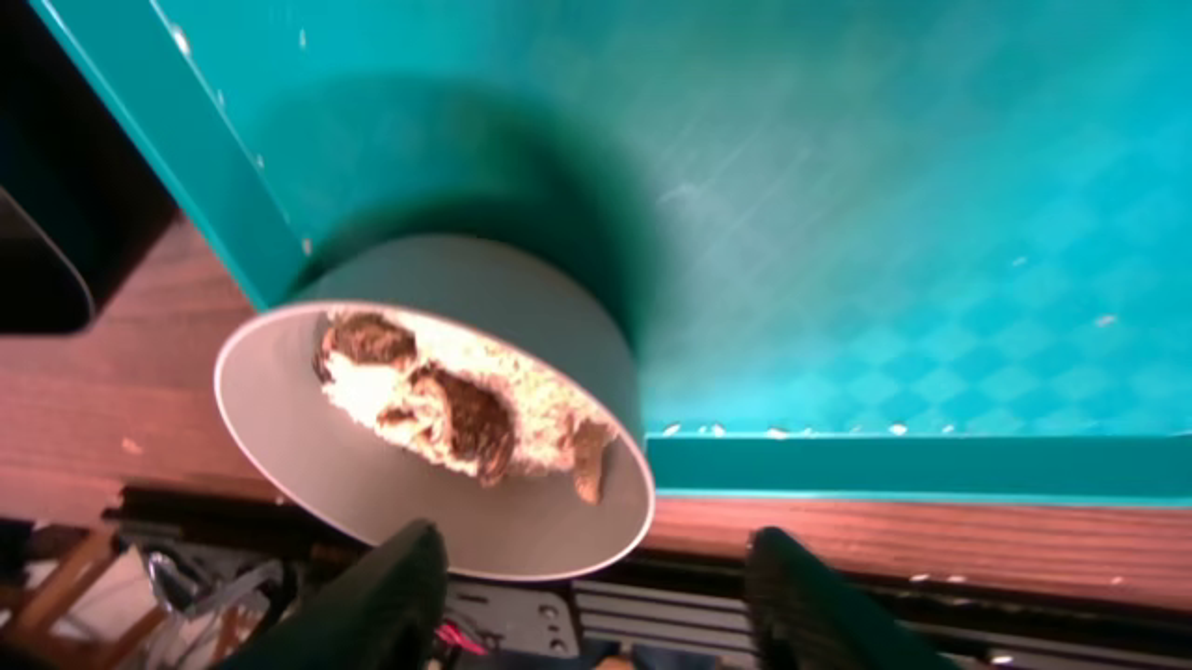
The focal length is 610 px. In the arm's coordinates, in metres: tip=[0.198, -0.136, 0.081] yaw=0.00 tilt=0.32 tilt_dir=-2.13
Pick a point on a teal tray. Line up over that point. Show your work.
Teal tray: pixel (853, 192)
Going straight down, the gripper lands at: (650, 259)
Gap right in the picture ≈ 0.045 m
Gap up in the picture ≈ 0.024 m
Picture right, in the arm's axes = (cos(yaw), sin(yaw)) = (cos(0.00), sin(0.00)) = (1.000, 0.000)
Picture up, in the arm's axes = (-sin(yaw), cos(yaw)) = (0.000, 1.000)
Move = gap right × picture right + gap up × picture up = 0.045 × (1.000, 0.000) + 0.024 × (0.000, 1.000) = (0.045, 0.024) m
Goal = tip + move = (0.198, -0.136) + (0.045, 0.024) = (0.243, -0.112) m
Length of the move = √(0.045² + 0.024²) = 0.051 m
Lined up before moving (within 0.02 m)? 0.051 ≥ 0.02, so no
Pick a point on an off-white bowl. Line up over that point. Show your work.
Off-white bowl: pixel (369, 481)
Going straight down, the gripper lands at: (650, 259)
Gap right in the picture ≈ -0.077 m
Gap up in the picture ≈ -0.068 m
Picture right, in the arm's axes = (cos(yaw), sin(yaw)) = (cos(0.00), sin(0.00)) = (1.000, 0.000)
Picture up, in the arm's axes = (-sin(yaw), cos(yaw)) = (0.000, 1.000)
Move = gap right × picture right + gap up × picture up = -0.077 × (1.000, 0.000) + (-0.068) × (0.000, 1.000) = (-0.077, -0.068) m
Goal = tip + move = (0.198, -0.136) + (-0.077, -0.068) = (0.121, -0.204) m
Length of the move = √((-0.077)² + (-0.068)²) = 0.103 m
Lined up before moving (within 0.02 m)? 0.103 ≥ 0.02, so no
